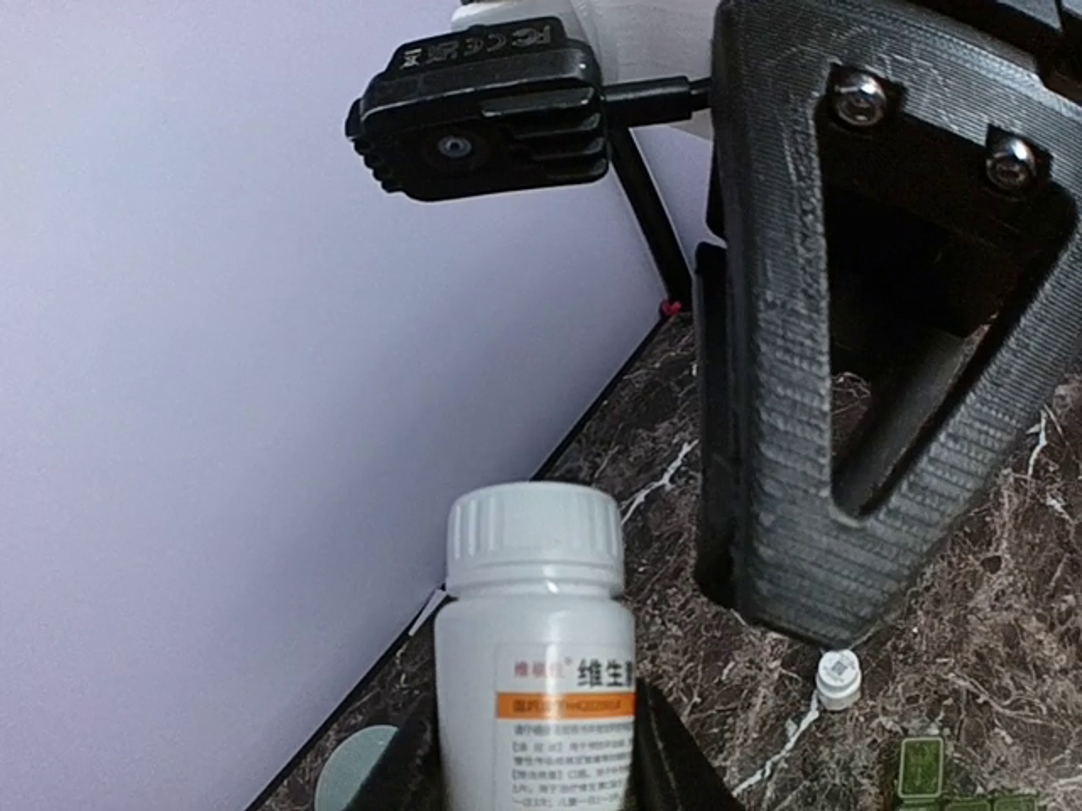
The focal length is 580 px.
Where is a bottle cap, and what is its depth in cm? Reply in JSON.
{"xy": [531, 531], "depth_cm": 8.1}
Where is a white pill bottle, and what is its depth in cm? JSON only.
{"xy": [535, 641], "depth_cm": 7.4}
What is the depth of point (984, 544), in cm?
32.8
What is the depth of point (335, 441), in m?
0.520
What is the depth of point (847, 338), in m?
0.109
